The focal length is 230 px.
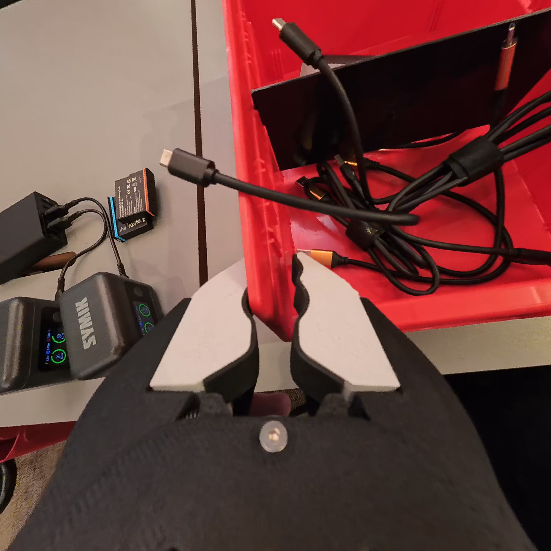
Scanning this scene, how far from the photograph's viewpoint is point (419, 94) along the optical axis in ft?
0.498

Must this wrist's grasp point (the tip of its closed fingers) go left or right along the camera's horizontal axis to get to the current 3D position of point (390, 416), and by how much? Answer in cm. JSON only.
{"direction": "right", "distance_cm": 2.7}

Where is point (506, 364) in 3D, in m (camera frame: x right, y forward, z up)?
(0.154, 0.154, -0.059)

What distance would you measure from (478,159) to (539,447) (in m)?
0.240

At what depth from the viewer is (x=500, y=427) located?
0.217 m

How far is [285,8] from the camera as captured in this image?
207 mm

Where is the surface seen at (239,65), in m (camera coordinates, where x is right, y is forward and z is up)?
(-0.021, 0.136, 0.123)

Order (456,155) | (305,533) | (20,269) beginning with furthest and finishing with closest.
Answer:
(20,269) > (456,155) > (305,533)

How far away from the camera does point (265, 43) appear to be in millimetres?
224

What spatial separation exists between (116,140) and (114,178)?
2.34 inches

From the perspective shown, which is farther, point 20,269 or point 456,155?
point 20,269

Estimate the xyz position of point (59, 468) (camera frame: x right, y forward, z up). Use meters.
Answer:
(-0.045, 0.048, -0.040)

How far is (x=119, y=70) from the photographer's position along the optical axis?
0.335 metres

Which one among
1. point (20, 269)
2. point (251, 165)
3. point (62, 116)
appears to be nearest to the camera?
point (251, 165)

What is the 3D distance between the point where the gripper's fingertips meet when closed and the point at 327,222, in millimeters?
83

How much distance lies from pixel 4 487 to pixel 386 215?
1584 millimetres

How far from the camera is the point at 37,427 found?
0.731m

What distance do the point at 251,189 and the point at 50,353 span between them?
0.236 metres

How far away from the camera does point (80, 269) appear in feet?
0.858

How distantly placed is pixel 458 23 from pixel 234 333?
1.054 feet

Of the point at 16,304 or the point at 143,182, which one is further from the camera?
the point at 143,182

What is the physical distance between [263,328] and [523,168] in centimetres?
23.7

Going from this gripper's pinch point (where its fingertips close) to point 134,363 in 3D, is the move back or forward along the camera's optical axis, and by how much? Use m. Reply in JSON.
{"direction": "back", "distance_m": 0.075}

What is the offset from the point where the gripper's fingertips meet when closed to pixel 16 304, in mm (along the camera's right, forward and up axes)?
(-216, 49, -35)

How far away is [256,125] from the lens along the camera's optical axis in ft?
0.472

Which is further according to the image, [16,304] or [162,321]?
[16,304]

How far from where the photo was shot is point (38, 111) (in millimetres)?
350
